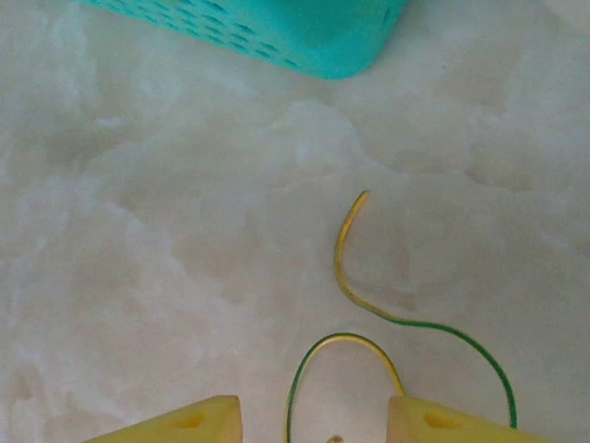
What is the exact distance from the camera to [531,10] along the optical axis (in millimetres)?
155

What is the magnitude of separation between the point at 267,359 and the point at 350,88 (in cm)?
9.4

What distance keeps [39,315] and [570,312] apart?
0.184 m

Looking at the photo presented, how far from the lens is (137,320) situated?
17.6cm

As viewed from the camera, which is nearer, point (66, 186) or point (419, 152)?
point (419, 152)

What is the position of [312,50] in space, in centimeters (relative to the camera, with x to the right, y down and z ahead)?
(0.5, -4.7, 13.7)

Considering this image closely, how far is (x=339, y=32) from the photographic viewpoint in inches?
5.08

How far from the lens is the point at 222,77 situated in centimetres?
19.1

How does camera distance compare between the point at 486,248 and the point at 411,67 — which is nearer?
the point at 486,248

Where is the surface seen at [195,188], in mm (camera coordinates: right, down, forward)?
(-36, -12, 182)

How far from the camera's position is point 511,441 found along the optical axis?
0.229 ft

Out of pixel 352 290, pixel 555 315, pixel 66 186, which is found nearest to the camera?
pixel 555 315

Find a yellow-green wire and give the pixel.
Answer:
(351,296)

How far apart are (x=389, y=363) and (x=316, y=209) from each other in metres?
0.054

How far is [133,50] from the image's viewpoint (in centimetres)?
21.1

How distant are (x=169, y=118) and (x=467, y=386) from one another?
0.467 ft

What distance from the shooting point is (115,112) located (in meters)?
0.206

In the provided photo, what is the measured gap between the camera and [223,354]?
0.161 m
